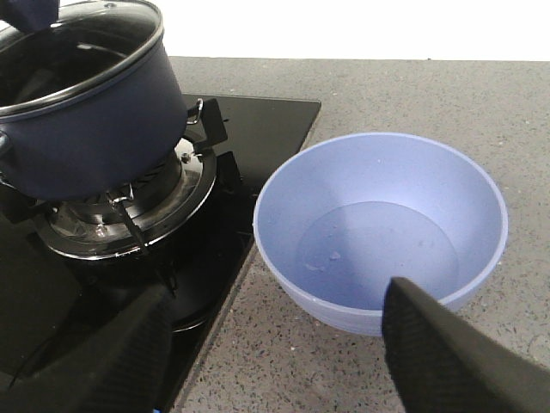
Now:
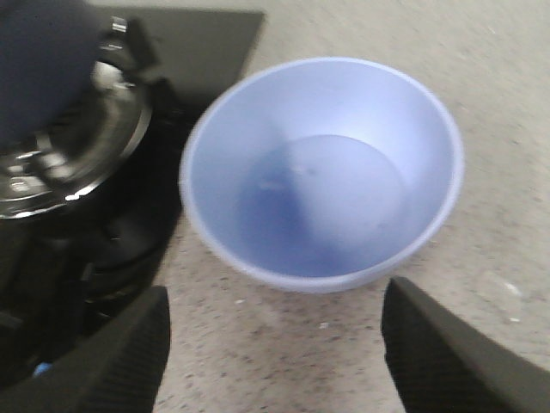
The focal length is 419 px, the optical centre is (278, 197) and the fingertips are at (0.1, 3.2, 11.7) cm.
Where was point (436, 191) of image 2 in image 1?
[484, 251]
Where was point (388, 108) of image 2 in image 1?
[435, 178]
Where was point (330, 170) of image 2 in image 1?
[381, 233]
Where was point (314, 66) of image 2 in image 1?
[367, 138]
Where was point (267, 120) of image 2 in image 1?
[324, 184]
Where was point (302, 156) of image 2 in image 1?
[355, 218]
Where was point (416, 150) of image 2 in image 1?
[463, 214]
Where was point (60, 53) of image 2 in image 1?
[158, 119]
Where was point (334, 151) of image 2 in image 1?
[385, 215]
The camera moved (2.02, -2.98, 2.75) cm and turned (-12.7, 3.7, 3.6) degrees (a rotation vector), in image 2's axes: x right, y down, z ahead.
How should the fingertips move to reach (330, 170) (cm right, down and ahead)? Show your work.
In image 1: (381, 233)
Lens distortion: small
Corrected for the turn = (381, 233) rotated by (12.7, -3.7, -3.6) degrees = (352, 134)
Disparity in y = 134 - 170 = -36 px
Pixels from centre = 134 - 197 = -63 px
Depth = (focal length * move down - pixels from centre * move ahead) / disparity = (419 * (-2.98) - (-63) * 2.75) / (-36) = (-1248.62 - (-173.25)) / (-36) = -1075.37 / (-36) = 29.9 cm
Right of the camera = (x - centre x) * depth / focal length = (330 - 278) * 29.9 / 419 = 3.7 cm
Down from the camera = (y - centre y) * depth / focal length = (170 - 197) * 29.9 / 419 = -1.9 cm
From the fingertips = (right, down, depth) - fingertips = (3.7, -1.9, 29.9) - (0.1, 3.2, 11.7) = (3.6, -5.1, 18.2) cm
Between the fingers? no
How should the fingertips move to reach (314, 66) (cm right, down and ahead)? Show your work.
In image 1: (367, 138)
Lens distortion: small
Corrected for the turn = (367, 138) rotated by (12.7, -3.7, -3.6) degrees = (336, 35)
Disparity in y = 35 - 66 = -31 px
Pixels from centre = 35 - 197 = -162 px
Depth = (focal length * move down - pixels from centre * move ahead) / disparity = (419 * (-2.98) - (-162) * 2.75) / (-31) = (-1248.62 - (-445.5)) / (-31) = -803.12 / (-31) = 25.9 cm
Right of the camera = (x - centre x) * depth / focal length = (314 - 278) * 25.9 / 419 = 2.2 cm
Down from the camera = (y - centre y) * depth / focal length = (66 - 197) * 25.9 / 419 = -8.1 cm
From the fingertips = (right, down, depth) - fingertips = (2.2, -8.1, 25.9) - (0.1, 3.2, 11.7) = (2.1, -11.3, 14.2) cm
Between the fingers? no
